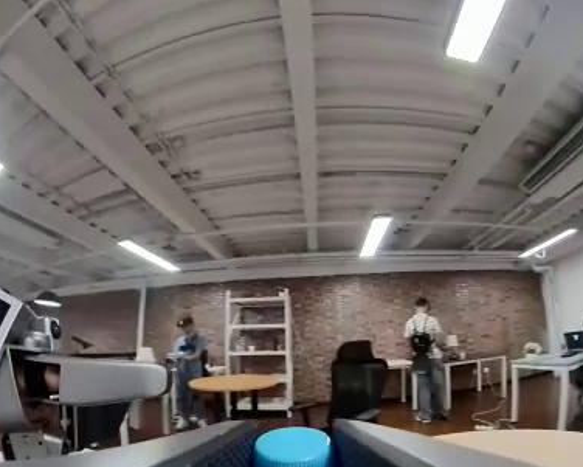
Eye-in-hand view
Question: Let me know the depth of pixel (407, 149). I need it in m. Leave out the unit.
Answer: 2.41

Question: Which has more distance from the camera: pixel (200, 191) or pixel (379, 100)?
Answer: pixel (200, 191)

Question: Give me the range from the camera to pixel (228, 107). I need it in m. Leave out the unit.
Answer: 1.96

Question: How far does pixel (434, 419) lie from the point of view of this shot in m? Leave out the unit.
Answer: 2.16

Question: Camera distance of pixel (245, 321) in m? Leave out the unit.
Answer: 4.06

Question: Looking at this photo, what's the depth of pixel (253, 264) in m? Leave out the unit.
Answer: 4.45

